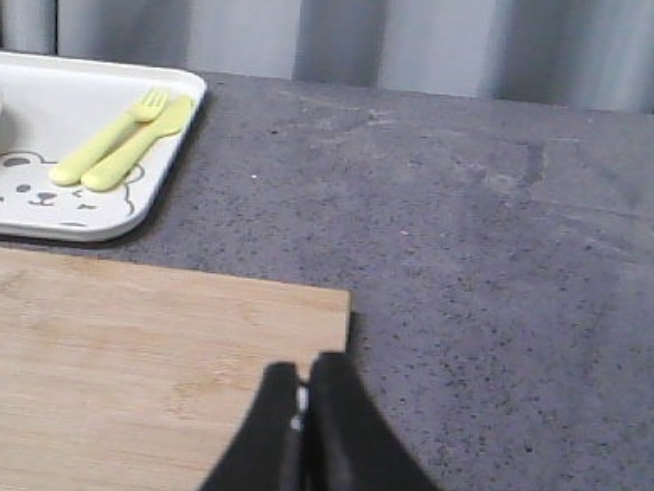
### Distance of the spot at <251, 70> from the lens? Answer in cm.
76.7

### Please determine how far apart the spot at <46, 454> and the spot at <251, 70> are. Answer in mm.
502

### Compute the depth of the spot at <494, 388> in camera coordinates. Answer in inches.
16.2

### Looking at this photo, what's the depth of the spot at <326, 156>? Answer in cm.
61.6

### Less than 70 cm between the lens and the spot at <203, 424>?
yes

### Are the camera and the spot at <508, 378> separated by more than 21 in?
no

